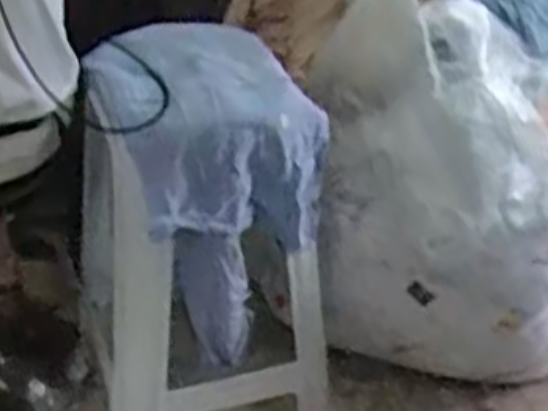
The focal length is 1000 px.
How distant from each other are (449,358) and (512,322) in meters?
0.127

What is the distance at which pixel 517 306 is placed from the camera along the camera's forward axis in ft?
5.746

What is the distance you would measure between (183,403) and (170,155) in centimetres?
45.7

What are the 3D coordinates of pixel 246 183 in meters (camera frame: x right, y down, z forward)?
(-0.040, -0.032, 1.436)

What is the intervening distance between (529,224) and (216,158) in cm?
58.5

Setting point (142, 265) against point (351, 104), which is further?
point (351, 104)

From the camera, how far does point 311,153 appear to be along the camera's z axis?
58.84 inches

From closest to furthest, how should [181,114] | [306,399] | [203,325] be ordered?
[181,114]
[203,325]
[306,399]

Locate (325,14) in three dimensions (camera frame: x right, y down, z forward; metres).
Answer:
(0.101, -0.375, 1.951)

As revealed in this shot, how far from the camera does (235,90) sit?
1.381 m

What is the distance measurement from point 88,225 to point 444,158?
645mm

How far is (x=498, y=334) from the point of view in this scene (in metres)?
1.766

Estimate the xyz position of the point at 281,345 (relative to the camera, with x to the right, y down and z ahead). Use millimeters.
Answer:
(12, 234, 1682)

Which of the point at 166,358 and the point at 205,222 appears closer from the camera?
the point at 205,222

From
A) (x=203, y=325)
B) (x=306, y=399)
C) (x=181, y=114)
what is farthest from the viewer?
(x=306, y=399)

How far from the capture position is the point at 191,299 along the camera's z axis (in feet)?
5.005

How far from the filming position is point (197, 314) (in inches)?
60.86

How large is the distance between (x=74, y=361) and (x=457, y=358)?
737 millimetres

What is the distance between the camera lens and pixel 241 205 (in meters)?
1.450

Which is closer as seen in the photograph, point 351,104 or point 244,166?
point 244,166

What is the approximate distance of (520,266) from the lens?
1713mm

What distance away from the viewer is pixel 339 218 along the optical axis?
5.762ft

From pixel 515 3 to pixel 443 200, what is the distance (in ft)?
1.274
